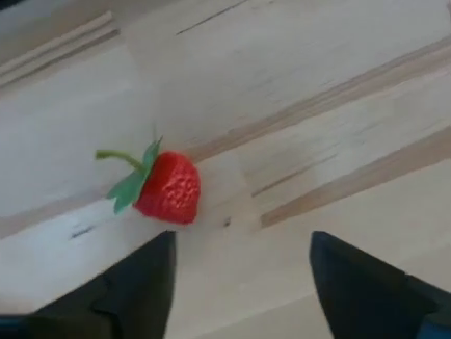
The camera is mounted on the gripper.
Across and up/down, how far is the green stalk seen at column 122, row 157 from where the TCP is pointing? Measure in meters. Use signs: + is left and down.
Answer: 0.053, -0.019
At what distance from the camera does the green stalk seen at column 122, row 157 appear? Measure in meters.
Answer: 0.147
